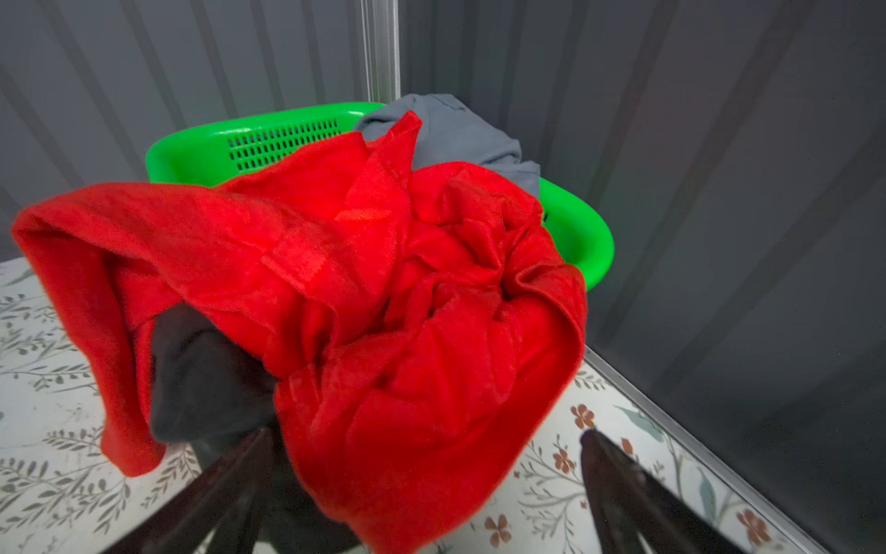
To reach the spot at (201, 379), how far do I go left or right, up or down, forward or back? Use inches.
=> left 3.3 / up 0.0 / forward 1.1
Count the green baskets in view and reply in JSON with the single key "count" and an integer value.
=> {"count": 1}
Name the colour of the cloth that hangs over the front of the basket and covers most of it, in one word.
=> Red
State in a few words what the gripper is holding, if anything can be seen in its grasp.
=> nothing visible in its grasp
